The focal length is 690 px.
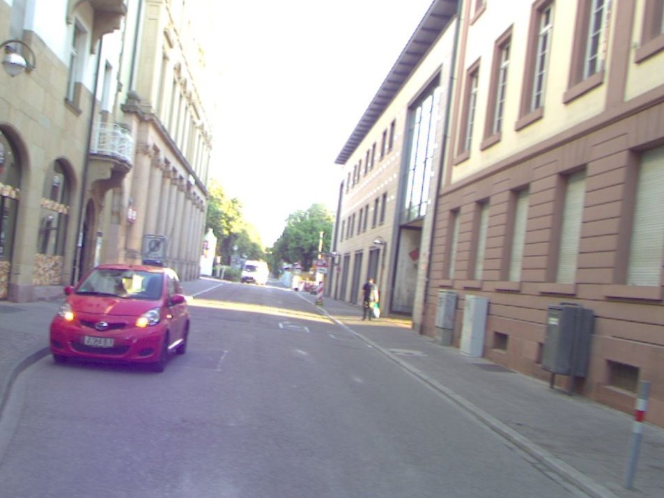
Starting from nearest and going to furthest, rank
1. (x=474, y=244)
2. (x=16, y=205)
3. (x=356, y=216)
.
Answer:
(x=16, y=205) → (x=474, y=244) → (x=356, y=216)

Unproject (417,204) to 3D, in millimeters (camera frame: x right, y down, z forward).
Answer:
(3327, -1716, 29149)

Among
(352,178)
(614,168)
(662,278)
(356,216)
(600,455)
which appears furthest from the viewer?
(352,178)

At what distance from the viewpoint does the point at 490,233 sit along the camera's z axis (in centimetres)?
1876

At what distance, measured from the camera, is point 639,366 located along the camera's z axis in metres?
11.1

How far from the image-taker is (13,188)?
14.5m

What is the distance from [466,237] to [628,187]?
8607 millimetres

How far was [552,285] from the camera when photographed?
47.5ft

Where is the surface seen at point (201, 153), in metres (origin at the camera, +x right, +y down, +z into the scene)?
(-9.88, -6.90, 51.04)

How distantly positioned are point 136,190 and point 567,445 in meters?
23.4

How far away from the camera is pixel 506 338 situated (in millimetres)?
17102

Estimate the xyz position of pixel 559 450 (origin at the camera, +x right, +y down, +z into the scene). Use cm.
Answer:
(247, 216, 812)

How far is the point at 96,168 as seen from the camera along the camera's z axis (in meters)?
19.9

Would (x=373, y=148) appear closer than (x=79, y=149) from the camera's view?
No

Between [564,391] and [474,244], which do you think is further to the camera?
[474,244]

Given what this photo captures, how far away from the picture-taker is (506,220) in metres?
17.8

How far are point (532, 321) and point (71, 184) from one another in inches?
493

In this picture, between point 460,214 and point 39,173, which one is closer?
point 39,173

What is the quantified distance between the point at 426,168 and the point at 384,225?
6784mm

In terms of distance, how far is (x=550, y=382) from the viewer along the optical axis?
46.0ft

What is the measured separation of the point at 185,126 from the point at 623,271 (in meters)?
33.1

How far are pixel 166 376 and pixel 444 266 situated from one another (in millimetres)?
15205

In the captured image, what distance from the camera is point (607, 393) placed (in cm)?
1185
